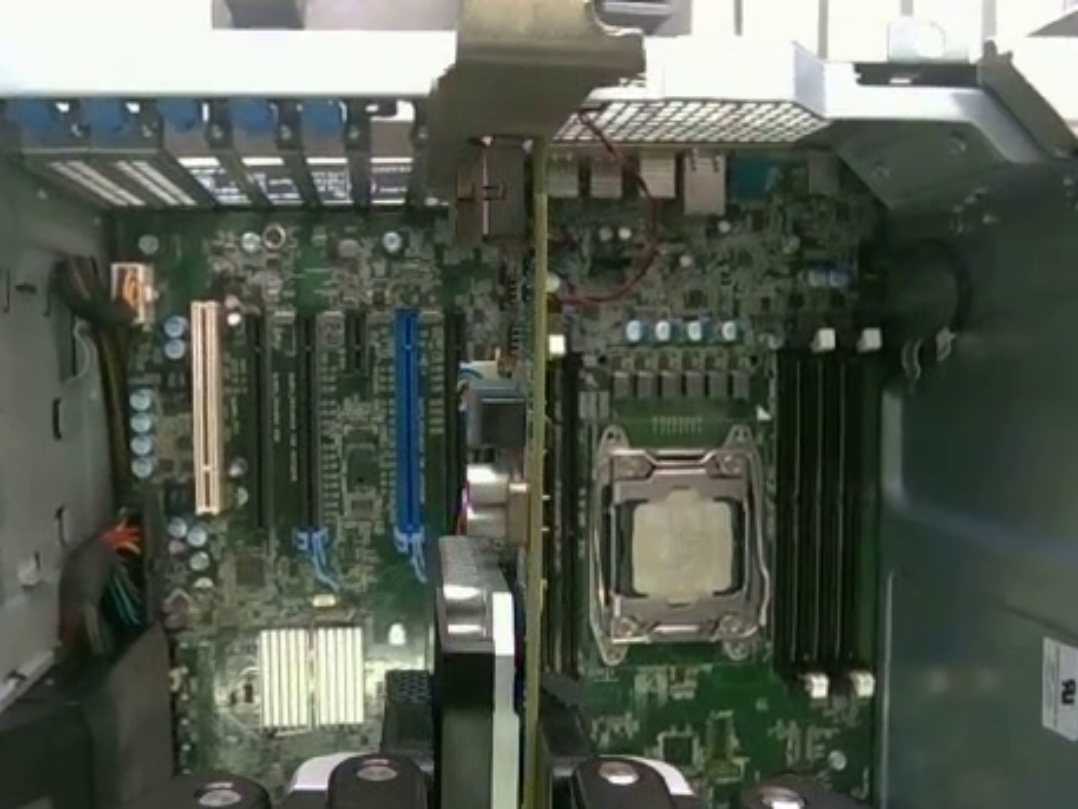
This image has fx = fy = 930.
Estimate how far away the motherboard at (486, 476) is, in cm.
39.5
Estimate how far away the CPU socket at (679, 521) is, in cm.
39.9
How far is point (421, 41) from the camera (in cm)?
23.6
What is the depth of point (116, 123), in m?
0.264
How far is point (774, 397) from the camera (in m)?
0.399
